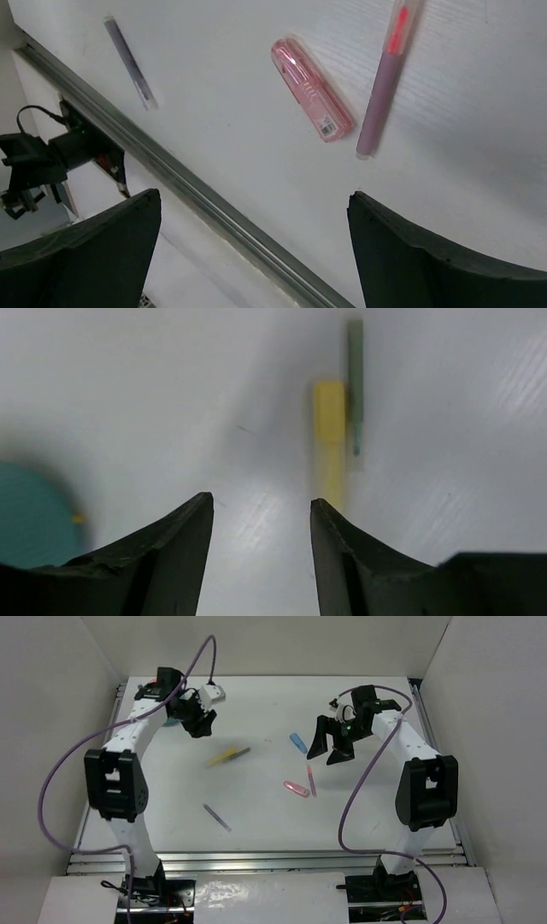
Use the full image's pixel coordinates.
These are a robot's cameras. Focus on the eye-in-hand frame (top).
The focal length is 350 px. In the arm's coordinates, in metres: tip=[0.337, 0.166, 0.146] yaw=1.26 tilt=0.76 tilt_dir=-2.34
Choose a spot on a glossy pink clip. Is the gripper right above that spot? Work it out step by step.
Glossy pink clip: at (311, 100)
Spot straight below the gripper: (382, 105)
Gap right in the image ~ -0.052 m
Gap up in the image ~ -0.009 m
Image right, in the arm's axes = (cos(yaw), sin(yaw)) = (cos(1.26), sin(1.26)) = (0.306, 0.952)
Image up, in the arm's axes = (-sin(yaw), cos(yaw)) = (-0.952, 0.306)
Move = gap right * image right + gap up * image up = -0.052 * (0.306, 0.952) + (-0.009) * (-0.952, 0.306) = (-0.007, -0.052) m
New position = tip + move = (0.337, 0.166) + (-0.007, -0.052) = (0.330, 0.114) m
Distance to move = sqrt((-0.007)**2 + (-0.052)**2) = 0.052 m
Lined up (within 0.02 m)? 0.052 >= 0.02, so no
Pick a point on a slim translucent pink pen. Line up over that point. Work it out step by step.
Slim translucent pink pen: at (385, 75)
Spot straight below the gripper: (382, 105)
Gap right in the image ~ -0.001 m
Gap up in the image ~ 0.021 m
Image right, in the arm's axes = (cos(yaw), sin(yaw)) = (cos(1.26), sin(1.26)) = (0.306, 0.952)
Image up, in the arm's axes = (-sin(yaw), cos(yaw)) = (-0.952, 0.306)
Move = gap right * image right + gap up * image up = -0.001 * (0.306, 0.952) + 0.021 * (-0.952, 0.306) = (-0.020, 0.005) m
New position = tip + move = (0.337, 0.166) + (-0.020, 0.005) = (0.317, 0.171) m
Distance to move = sqrt((-0.020)**2 + 0.005**2) = 0.021 m
Lined up before moving (within 0.02 m)? 0.021 >= 0.02, so no
